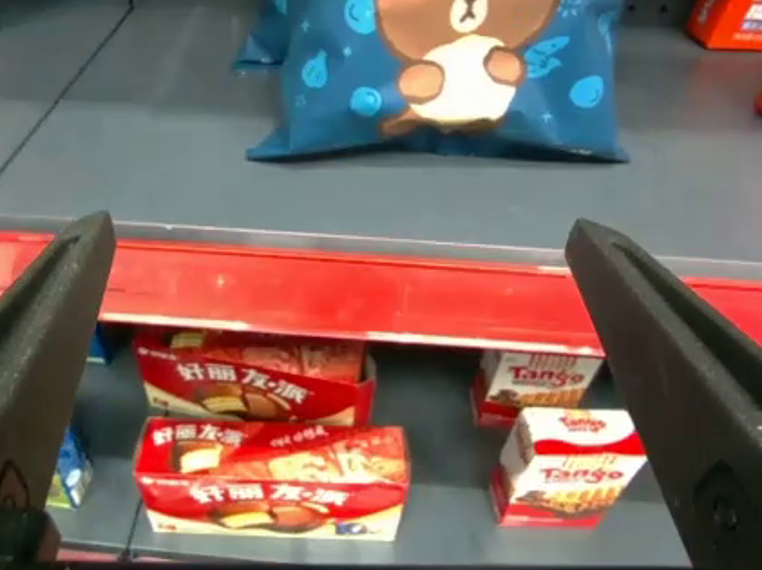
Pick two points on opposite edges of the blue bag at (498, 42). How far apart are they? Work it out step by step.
Real size ≈ 16.5 cm
Edges: (289, 41), (615, 43)
Size in pixels = √((615 − 289)² + (43 − 41)²) = 326 px
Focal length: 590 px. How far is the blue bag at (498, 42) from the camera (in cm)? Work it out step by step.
Depth = focal length × real size ÷ size in pixels = 590 × 16.5 ÷ 326 = 29.9 cm
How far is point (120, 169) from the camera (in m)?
0.320
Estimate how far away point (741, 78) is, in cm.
41.1
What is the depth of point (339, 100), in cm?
30.2
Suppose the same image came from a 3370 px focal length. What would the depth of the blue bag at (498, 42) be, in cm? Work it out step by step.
Depth = focal length × real size ÷ size in pixels = 3370 × 16.5 ÷ 326 = 170.6 cm
